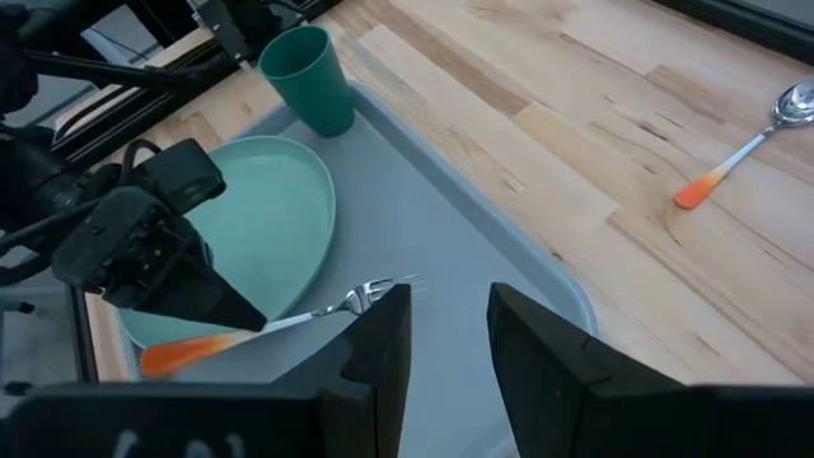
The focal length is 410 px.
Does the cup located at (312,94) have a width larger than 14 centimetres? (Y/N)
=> N
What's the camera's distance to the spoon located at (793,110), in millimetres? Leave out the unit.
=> 347
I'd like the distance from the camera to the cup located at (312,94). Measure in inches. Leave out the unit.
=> 16.8
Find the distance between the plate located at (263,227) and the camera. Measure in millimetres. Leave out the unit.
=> 447
